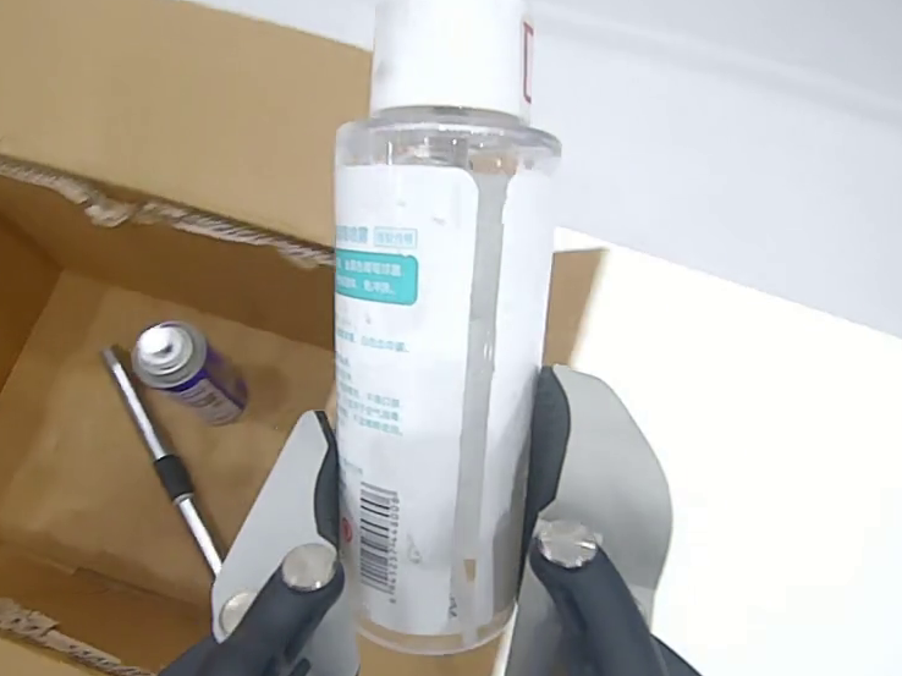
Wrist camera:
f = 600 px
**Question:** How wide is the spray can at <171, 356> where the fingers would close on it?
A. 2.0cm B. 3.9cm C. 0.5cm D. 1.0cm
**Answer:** B.

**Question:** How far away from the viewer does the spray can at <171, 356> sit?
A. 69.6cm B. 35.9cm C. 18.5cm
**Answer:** B.

